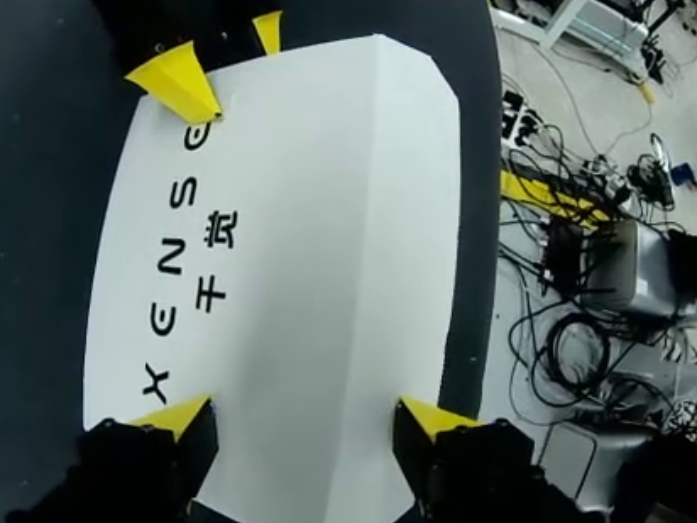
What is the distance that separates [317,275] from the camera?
103 mm

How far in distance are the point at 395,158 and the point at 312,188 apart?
0.101 feet

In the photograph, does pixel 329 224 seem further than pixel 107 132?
No

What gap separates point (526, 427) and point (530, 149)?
857mm

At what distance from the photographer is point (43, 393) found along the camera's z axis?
17.0cm

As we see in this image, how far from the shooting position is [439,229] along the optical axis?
0.445 feet

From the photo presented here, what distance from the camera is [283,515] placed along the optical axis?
0.09 meters

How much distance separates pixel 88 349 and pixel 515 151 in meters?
1.19

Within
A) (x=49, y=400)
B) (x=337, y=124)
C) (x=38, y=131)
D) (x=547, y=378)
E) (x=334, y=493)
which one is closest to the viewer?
(x=334, y=493)

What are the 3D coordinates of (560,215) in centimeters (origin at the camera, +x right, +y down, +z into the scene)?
(65.4, -14.2, 95.2)

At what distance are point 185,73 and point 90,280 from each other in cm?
15.0

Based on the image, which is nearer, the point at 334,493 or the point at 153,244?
the point at 334,493

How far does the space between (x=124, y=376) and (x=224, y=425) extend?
57 mm

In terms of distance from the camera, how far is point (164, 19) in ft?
0.32

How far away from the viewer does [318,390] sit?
0.10 m

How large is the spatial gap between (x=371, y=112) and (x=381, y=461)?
0.385 feet

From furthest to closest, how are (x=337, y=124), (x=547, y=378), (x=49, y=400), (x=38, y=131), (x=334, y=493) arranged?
(x=547, y=378)
(x=38, y=131)
(x=49, y=400)
(x=337, y=124)
(x=334, y=493)

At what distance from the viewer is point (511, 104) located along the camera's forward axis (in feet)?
3.42

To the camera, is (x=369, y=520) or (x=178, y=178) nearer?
(x=369, y=520)

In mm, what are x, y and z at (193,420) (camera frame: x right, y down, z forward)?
(-44, 46, 89)

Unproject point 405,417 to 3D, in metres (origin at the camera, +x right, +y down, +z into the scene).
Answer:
(0.018, 0.047, 0.101)

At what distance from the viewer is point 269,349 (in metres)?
0.10

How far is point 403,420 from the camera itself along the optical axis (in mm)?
102
